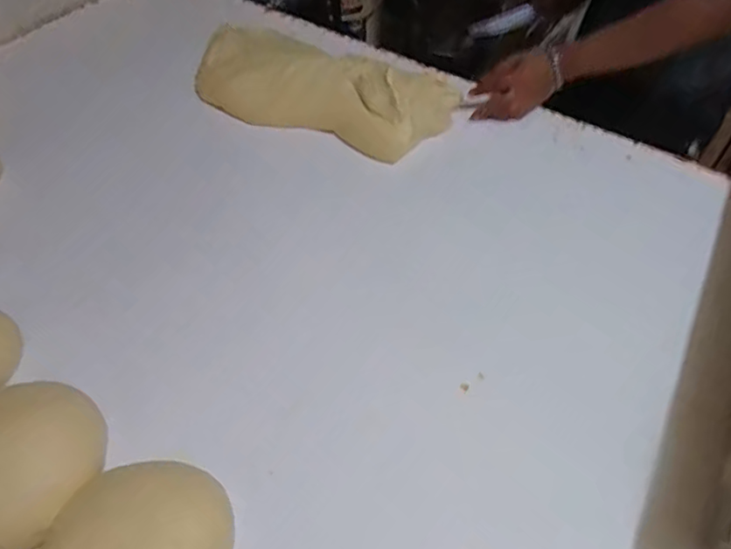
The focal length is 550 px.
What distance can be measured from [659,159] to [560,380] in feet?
1.29

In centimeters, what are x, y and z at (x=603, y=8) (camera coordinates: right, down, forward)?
(46.0, -51.4, 106.7)

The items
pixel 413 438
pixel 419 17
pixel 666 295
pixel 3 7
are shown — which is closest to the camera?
pixel 666 295

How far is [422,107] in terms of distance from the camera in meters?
0.89

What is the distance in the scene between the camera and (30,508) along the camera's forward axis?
23.07 inches

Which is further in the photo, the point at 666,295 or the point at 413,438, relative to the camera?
the point at 413,438

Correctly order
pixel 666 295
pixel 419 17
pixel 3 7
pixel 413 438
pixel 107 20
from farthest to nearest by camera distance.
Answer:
pixel 419 17 > pixel 107 20 > pixel 3 7 > pixel 413 438 > pixel 666 295

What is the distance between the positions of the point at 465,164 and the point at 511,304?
0.25 meters

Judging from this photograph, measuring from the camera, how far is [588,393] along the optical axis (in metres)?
0.87

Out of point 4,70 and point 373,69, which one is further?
point 4,70

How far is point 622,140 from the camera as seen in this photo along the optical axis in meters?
0.92

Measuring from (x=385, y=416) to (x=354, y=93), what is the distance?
544 millimetres

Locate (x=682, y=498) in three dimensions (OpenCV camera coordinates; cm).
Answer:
(32.5, 23.0, 56.7)

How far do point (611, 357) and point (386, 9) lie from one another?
1314mm

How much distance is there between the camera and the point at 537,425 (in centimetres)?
88.4

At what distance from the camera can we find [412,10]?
174.7 centimetres

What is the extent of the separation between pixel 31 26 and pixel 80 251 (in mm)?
563

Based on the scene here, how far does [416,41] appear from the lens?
1803mm

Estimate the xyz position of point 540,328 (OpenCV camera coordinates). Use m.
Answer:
(0.290, 0.089, 0.913)

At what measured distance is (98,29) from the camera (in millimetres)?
1244

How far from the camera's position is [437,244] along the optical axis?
95.1 centimetres

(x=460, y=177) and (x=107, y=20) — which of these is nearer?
(x=460, y=177)

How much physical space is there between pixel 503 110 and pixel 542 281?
29.5cm
